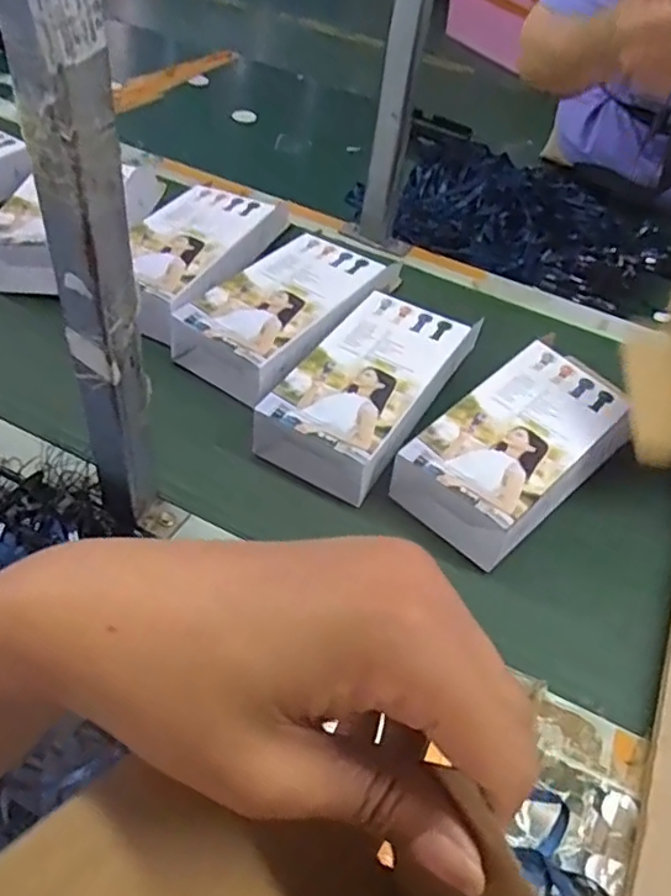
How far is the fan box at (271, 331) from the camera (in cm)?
64.0
